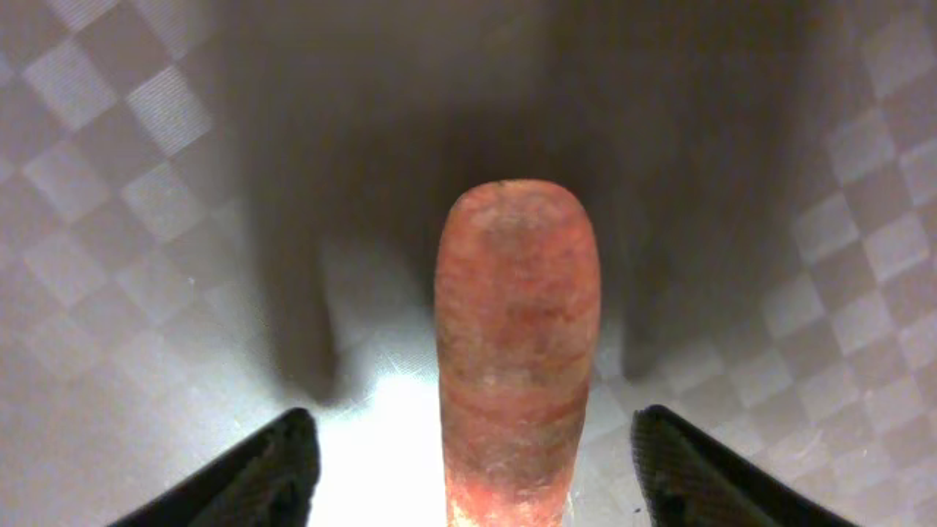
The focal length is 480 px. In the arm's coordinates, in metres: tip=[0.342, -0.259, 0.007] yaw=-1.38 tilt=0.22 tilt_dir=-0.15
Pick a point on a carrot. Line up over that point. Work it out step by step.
Carrot: at (516, 352)
Going straight down, the gripper lands at: (467, 433)
Offset right in the picture ≈ 0.006 m
Offset up in the picture ≈ 0.025 m
Picture right, in the arm's axes = (cos(yaw), sin(yaw)) = (cos(-1.38), sin(-1.38)) = (0.190, -0.982)
Picture up, in the arm's axes = (-sin(yaw), cos(yaw)) = (0.982, 0.190)
Move = offset right × picture right + offset up × picture up = 0.006 × (0.190, -0.982) + 0.025 × (0.982, 0.190) = (0.026, -0.001) m
Goal = tip + move = (0.342, -0.259) + (0.026, -0.001) = (0.368, -0.260) m
Length of the move = √(0.026² + (-0.001)²) = 0.026 m
Lined up before moving (within 0.02 m)? 0.026 ≥ 0.02, so no
